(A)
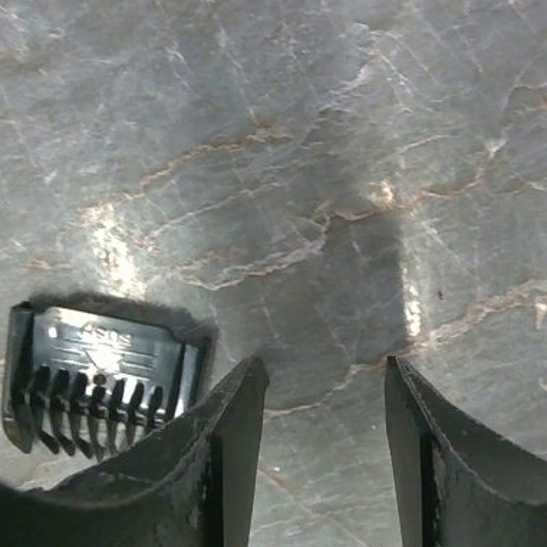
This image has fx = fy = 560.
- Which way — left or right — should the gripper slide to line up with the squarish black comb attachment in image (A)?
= left
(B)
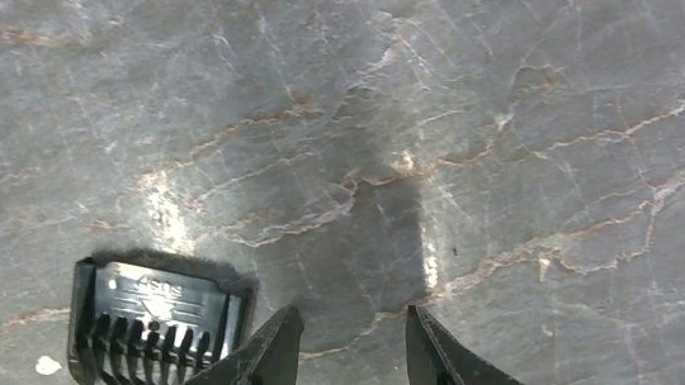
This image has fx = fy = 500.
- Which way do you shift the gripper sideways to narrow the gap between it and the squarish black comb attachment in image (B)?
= left
